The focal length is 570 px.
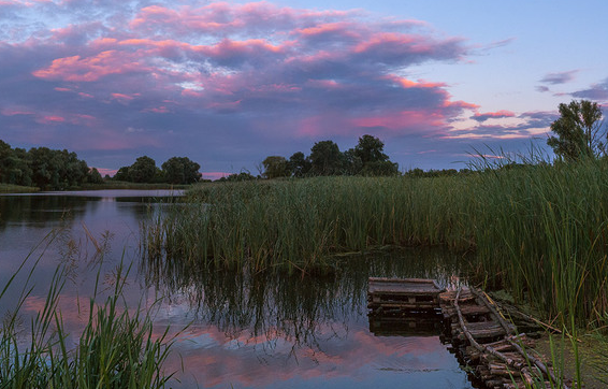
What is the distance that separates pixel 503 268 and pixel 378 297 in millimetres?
2171

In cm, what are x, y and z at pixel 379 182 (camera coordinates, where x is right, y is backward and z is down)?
(215, -1660, -33)

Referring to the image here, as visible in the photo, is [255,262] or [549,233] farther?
[255,262]

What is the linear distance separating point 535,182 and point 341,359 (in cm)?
376

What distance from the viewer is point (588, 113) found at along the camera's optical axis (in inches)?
1276

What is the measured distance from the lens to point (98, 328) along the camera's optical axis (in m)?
3.43

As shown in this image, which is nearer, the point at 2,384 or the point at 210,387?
the point at 2,384

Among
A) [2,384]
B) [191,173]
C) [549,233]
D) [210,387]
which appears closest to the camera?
[2,384]

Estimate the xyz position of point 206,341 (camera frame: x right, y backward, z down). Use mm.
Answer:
(-1202, -6805, 1811)

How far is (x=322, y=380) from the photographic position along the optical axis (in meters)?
5.57

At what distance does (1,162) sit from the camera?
5433 cm

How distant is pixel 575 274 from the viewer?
20.3ft

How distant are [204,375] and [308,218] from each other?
634 centimetres

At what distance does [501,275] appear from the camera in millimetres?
9382

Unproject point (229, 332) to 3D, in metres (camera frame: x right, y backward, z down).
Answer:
(-0.97, -7.18, 1.79)

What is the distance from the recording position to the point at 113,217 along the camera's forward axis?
2325 cm

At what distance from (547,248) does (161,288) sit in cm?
613

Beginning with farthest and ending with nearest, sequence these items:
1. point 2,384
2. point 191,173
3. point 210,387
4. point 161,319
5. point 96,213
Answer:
point 191,173, point 96,213, point 161,319, point 210,387, point 2,384

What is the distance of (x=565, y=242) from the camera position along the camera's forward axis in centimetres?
630

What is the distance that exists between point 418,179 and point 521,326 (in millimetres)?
11645

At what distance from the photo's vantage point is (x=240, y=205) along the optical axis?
12.3 m

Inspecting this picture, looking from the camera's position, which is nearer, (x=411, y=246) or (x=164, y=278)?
(x=164, y=278)

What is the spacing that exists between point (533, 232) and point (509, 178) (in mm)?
1775
